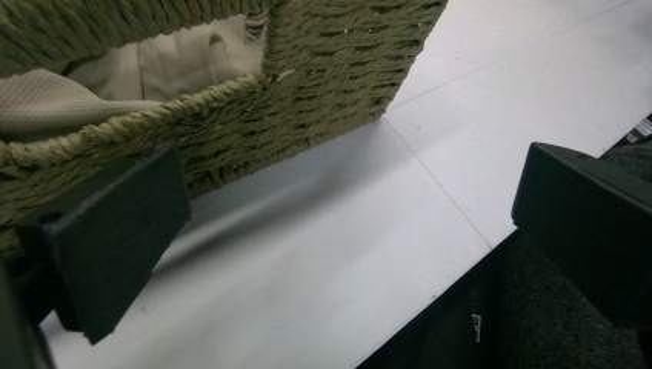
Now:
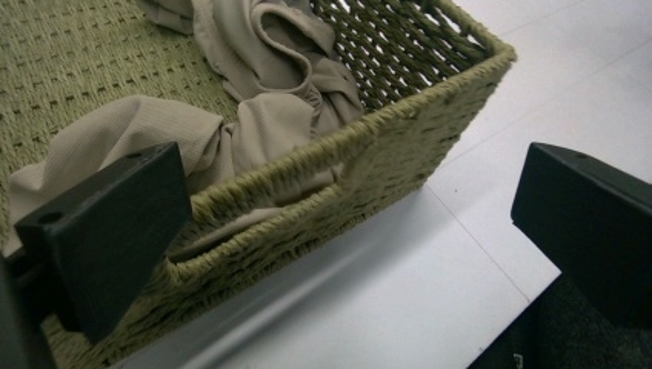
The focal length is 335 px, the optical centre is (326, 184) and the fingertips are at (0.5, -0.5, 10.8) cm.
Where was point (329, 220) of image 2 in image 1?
[262, 138]
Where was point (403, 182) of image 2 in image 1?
[356, 103]
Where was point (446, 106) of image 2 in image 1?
out of view
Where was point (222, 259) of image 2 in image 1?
[87, 147]
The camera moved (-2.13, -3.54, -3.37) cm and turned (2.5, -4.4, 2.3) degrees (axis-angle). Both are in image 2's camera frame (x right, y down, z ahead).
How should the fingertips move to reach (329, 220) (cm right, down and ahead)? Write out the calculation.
Same point in image 1: (262, 138)
Lens distortion: small
Corrected for the turn = (262, 138) rotated by (-2.5, 4.4, -2.3) degrees = (287, 155)
Disparity in y = 155 - 220 = -65 px
Pixels from centre = 155 - 184 = -29 px
Depth = (focal length * move down - pixels from centre * move ahead) / disparity = (335 * (-3.54) - (-29) * (-3.37)) / (-65) = (-1185.9 - 97.73) / (-65) = -1283.63 / (-65) = 19.7 cm
Right of the camera = (x - centre x) * depth / focal length = (329 - 326) * 19.7 / 335 = 0.2 cm
Down from the camera = (y - centre y) * depth / focal length = (220 - 184) * 19.7 / 335 = 2.1 cm
Offset = (right, down, depth) - fingertips = (0.2, 2.1, 19.7) - (0.5, -0.5, 10.8) = (-0.3, 2.6, 8.9) cm
Between the fingers? no
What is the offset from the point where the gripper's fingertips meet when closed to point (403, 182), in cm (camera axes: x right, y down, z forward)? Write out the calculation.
Same point in image 1: (356, 103)
Lens distortion: small
Corrected for the turn = (356, 103) rotated by (-2.5, 4.4, -2.3) degrees = (379, 116)
Disparity in y = 116 - 182 = -66 px
Pixels from centre = 116 - 184 = -68 px
Depth = (focal length * move down - pixels from centre * move ahead) / disparity = (335 * (-3.54) - (-68) * (-3.37)) / (-66) = (-1185.9 - 229.16) / (-66) = -1415.06 / (-66) = 21.4 cm
Right of the camera = (x - centre x) * depth / focal length = (403 - 326) * 21.4 / 335 = 4.9 cm
Down from the camera = (y - centre y) * depth / focal length = (182 - 184) * 21.4 / 335 = -0.1 cm
Offset = (right, down, depth) - fingertips = (4.9, -0.1, 21.4) - (0.5, -0.5, 10.8) = (4.4, 0.4, 10.6) cm
Between the fingers? no
